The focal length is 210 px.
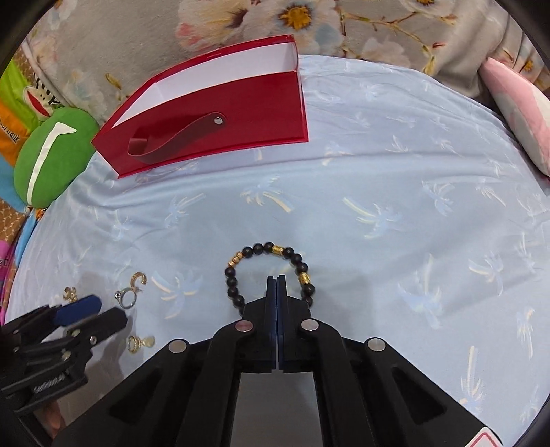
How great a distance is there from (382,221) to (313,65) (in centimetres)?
37.0

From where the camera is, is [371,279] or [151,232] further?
[151,232]

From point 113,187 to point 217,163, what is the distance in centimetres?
20.2

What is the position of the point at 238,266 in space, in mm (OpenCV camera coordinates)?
(-28, 26, 153)

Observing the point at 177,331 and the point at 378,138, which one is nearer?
the point at 177,331

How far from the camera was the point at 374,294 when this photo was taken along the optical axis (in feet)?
0.406

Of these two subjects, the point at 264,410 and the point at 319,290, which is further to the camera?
the point at 319,290

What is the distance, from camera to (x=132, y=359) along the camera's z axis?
4.53 inches

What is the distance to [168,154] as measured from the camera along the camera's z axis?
0.225 metres

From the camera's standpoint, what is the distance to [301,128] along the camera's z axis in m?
0.225

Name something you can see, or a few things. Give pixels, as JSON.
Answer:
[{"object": "green cushion", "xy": [52, 158]}]

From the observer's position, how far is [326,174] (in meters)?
0.194

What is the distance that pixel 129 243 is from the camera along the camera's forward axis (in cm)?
18.7

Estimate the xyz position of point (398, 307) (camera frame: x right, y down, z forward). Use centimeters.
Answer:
(7.8, 4.9, 11.4)

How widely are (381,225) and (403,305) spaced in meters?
0.065

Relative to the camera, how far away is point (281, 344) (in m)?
0.072

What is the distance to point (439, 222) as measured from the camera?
14.5cm

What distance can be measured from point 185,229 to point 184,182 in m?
0.073
